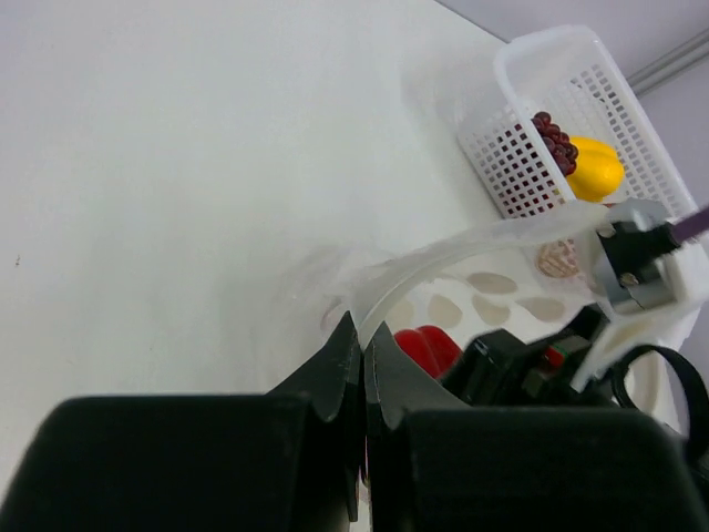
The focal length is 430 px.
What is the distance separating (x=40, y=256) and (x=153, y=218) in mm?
71

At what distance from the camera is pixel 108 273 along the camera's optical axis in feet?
0.918

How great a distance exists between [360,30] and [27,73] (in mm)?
321

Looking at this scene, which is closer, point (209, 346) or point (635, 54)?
point (209, 346)

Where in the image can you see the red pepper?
(427, 347)

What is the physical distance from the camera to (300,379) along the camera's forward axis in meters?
0.089

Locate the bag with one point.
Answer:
[443, 261]

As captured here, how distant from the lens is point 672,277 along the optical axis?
147 mm

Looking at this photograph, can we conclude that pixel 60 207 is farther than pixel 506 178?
No

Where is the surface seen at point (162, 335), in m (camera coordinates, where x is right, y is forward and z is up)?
(-0.131, 0.286, -0.045)

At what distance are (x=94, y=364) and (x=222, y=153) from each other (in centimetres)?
18.0

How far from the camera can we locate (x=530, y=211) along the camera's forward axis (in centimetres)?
46.0

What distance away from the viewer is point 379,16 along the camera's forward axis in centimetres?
50.0

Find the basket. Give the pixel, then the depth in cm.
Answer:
(504, 155), 44.9 cm

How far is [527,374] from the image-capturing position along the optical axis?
0.162 meters

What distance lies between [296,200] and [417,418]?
0.346m

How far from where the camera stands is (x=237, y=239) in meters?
0.332

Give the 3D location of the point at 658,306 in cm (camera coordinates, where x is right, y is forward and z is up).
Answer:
(10.6, 15.2, -1.4)

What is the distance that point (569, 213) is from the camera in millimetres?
173

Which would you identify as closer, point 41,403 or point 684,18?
point 41,403
